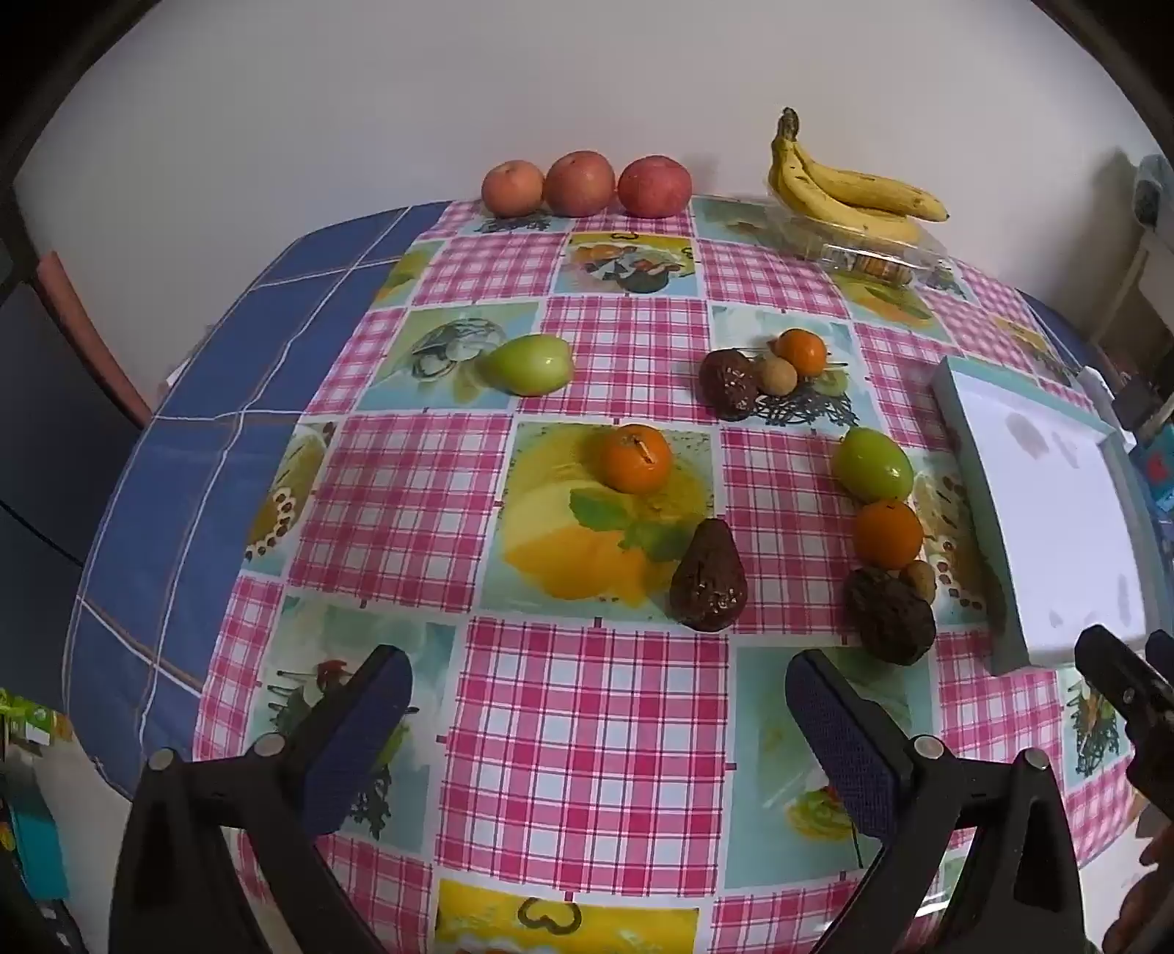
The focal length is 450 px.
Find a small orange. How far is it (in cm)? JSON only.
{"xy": [633, 452], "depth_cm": 20.7}
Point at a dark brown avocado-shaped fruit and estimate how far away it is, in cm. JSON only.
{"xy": [706, 591], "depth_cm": 17.4}
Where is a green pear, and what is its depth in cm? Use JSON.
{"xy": [532, 365], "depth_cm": 24.1}
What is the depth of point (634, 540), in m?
0.216
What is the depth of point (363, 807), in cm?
15.3
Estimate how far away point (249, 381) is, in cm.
30.3
